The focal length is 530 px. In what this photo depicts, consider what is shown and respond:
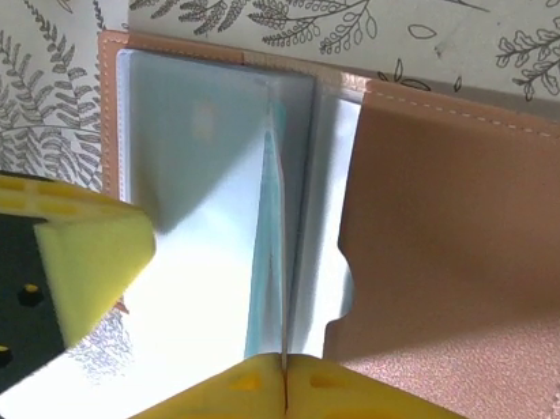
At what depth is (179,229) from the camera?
0.538ft

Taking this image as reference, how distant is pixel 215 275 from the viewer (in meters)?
0.16

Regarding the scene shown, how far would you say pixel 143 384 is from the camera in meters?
0.22

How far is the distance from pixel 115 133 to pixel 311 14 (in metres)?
0.08

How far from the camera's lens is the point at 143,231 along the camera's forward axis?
158mm

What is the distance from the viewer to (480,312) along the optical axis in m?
0.12

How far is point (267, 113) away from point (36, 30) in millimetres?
125

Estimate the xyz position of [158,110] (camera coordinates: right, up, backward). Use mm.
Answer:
(-35, 29, -154)

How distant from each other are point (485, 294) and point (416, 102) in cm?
4.4

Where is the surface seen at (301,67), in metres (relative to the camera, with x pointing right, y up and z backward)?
(0.006, 0.037, -0.137)

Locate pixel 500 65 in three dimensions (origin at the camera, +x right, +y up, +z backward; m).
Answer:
(0.047, 0.031, -0.111)

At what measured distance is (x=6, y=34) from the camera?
215 millimetres

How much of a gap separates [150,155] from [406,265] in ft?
0.28

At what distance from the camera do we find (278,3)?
0.451 ft

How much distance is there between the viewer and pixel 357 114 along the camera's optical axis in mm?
123

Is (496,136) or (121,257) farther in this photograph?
(121,257)

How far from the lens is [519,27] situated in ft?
0.35

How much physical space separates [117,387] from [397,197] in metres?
0.17

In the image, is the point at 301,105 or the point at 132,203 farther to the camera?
the point at 132,203

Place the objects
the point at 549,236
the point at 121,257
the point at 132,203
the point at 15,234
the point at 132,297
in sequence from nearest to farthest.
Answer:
the point at 549,236 → the point at 15,234 → the point at 121,257 → the point at 132,203 → the point at 132,297

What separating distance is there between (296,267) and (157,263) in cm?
5.7

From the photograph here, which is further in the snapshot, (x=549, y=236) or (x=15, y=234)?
(x=15, y=234)

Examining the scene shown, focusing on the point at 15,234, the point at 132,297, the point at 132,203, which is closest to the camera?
the point at 15,234
